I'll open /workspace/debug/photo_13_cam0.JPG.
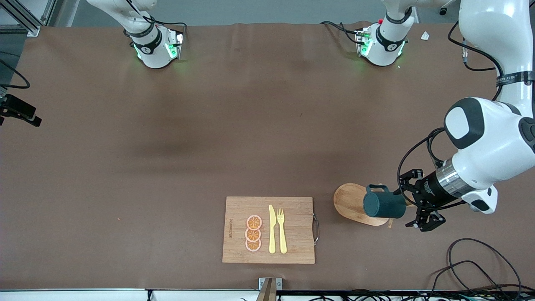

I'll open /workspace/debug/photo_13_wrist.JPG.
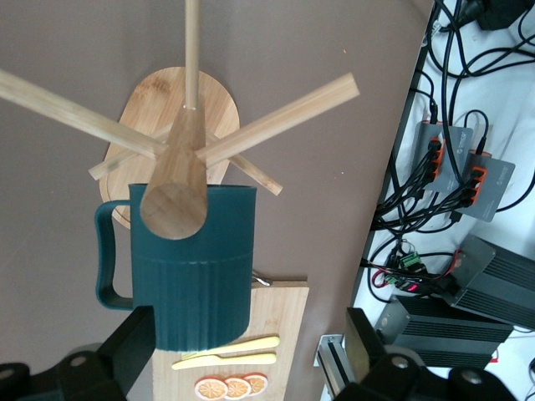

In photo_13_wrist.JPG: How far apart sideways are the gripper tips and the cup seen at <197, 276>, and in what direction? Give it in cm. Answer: 2.6 cm left.
